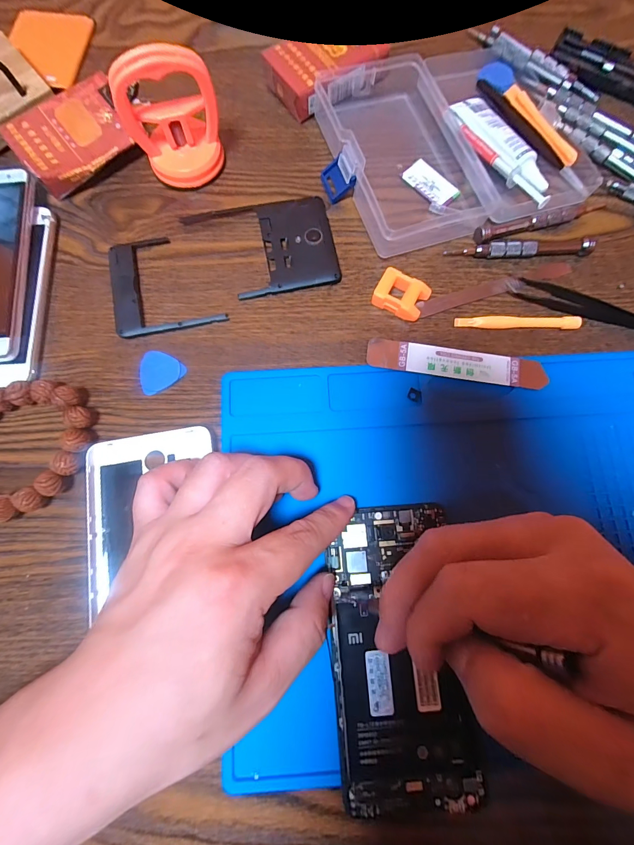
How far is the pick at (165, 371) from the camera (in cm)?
22.6
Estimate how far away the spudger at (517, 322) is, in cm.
23.4
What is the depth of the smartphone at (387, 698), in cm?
18.7
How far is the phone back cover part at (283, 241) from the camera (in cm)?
24.5
